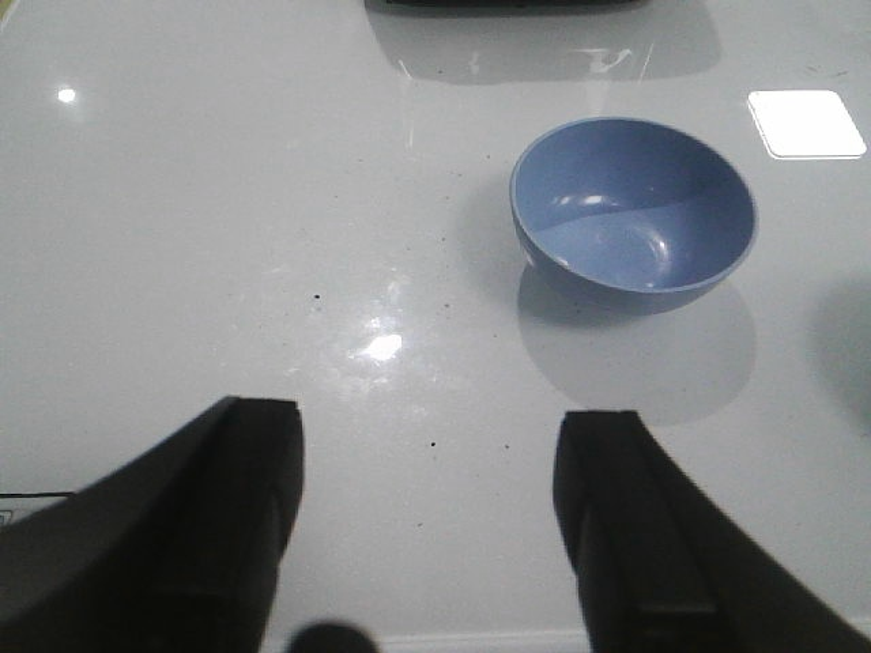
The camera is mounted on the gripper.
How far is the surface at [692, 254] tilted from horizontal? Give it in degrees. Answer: 61°
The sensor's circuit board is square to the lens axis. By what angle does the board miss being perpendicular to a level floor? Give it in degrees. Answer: 57°
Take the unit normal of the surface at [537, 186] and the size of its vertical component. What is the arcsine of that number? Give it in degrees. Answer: 22°
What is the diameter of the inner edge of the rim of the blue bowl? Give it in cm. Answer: 13.1 cm
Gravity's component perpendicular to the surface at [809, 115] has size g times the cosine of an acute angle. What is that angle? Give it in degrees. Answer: 1°
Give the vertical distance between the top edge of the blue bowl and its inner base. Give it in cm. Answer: 5.6 cm
